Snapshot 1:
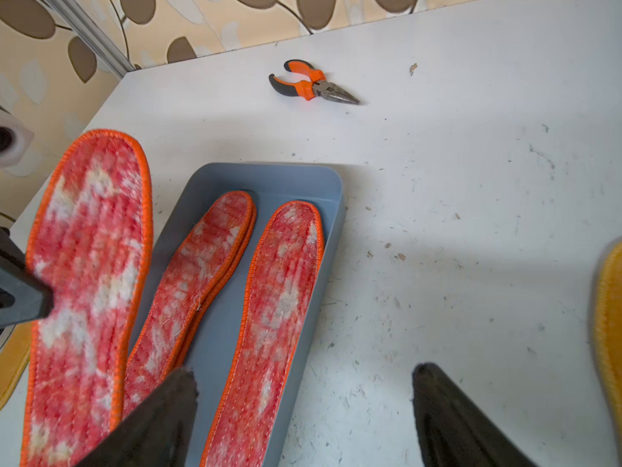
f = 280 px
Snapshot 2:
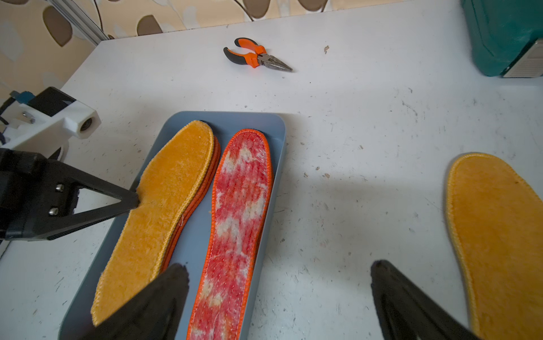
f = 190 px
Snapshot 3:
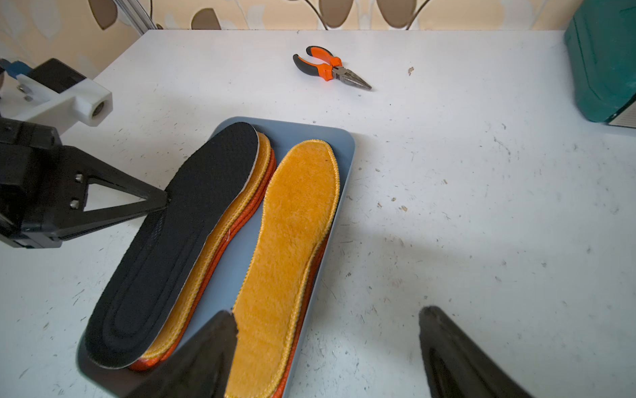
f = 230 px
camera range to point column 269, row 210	23.3cm
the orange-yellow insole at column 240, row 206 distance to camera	24.6cm
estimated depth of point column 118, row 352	19.4cm
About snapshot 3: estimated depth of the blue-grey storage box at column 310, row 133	27.6cm
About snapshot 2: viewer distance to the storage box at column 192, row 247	23.1cm
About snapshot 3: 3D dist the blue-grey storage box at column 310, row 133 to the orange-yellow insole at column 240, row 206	11.6cm
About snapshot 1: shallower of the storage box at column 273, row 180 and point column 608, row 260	Point column 608, row 260
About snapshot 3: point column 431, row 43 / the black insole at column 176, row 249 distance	46.2cm
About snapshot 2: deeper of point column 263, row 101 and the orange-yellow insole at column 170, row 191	Point column 263, row 101
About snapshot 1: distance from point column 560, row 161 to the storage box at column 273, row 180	24.7cm
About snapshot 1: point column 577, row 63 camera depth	26.7cm
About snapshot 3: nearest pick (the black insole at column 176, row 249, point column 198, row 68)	The black insole at column 176, row 249
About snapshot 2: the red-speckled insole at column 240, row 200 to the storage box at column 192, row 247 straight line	8.3cm
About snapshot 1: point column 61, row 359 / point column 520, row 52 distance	45.6cm
